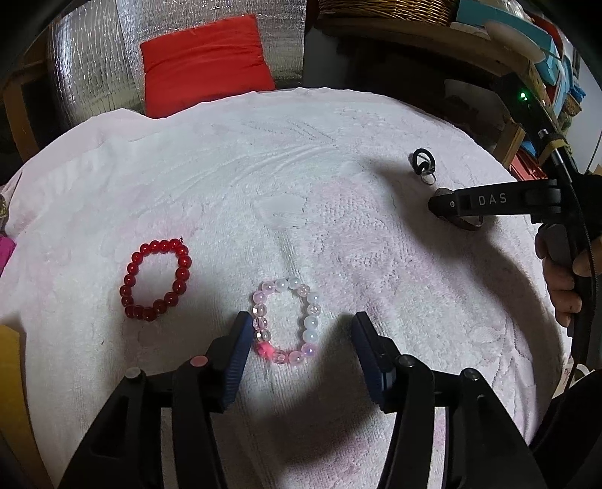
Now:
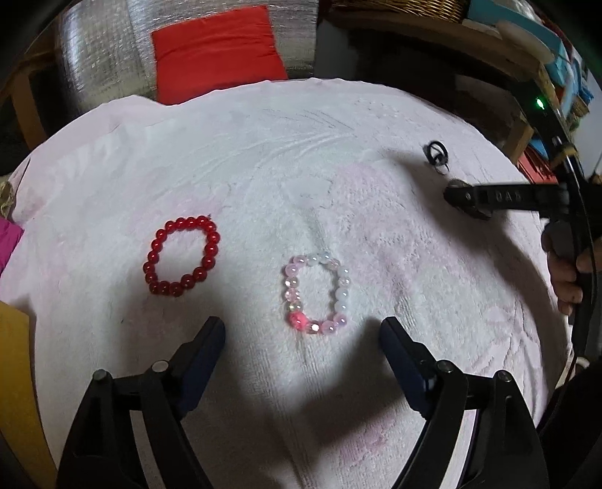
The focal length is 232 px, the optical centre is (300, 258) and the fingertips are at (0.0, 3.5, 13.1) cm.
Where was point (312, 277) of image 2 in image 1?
[281, 304]
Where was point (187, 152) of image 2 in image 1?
[167, 169]
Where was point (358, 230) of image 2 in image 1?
[331, 251]
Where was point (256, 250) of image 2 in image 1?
[226, 275]
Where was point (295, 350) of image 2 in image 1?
[263, 378]
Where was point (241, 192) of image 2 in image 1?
[214, 212]
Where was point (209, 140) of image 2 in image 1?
[188, 157]
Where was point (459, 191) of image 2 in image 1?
[443, 200]
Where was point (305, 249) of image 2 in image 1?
[276, 274]
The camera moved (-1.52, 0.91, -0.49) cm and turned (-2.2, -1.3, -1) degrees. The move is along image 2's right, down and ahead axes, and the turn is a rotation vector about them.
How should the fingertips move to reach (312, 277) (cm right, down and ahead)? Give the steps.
In image 1: (281, 304)
Lens distortion: small
With the camera's turn undone = (281, 304) rotated by (2.2, 1.3, 1) degrees = (286, 294)
Disparity in x = 286 - 312 = -26 px
Pixels from centre = 286 - 300 = -14 px
Depth = (focal length * move right - pixels from centre * move ahead) / disparity = (232 * (-1.52) - (-14) * (-0.49)) / (-26) = (-352.64 - 6.86) / (-26) = -359.5 / (-26) = 13.8 cm
Right of the camera = (x - centre x) * depth / focal length = (312 - 300) * 13.8 / 232 = 0.7 cm
Down from the camera = (y - centre y) * depth / focal length = (277 - 258) * 13.8 / 232 = 1.1 cm
Offset = (right, down, depth) - fingertips = (0.7, 1.1, 13.8) - (0.0, 3.5, 13.1) = (0.7, -2.4, 0.7) cm
Between the fingers? no
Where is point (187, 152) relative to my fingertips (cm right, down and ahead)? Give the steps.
In image 1: (167, 169)
Lens distortion: too large to triangulate
Depth by eye ~ 21.7 cm
Right of the camera ~ -12.5 cm
Down from the camera ~ -11.8 cm
Offset = (right, down, depth) - fingertips = (-12.5, -11.8, 21.7) - (0.0, 3.5, 13.1) = (-12.5, -15.3, 8.6) cm
Between the fingers? no
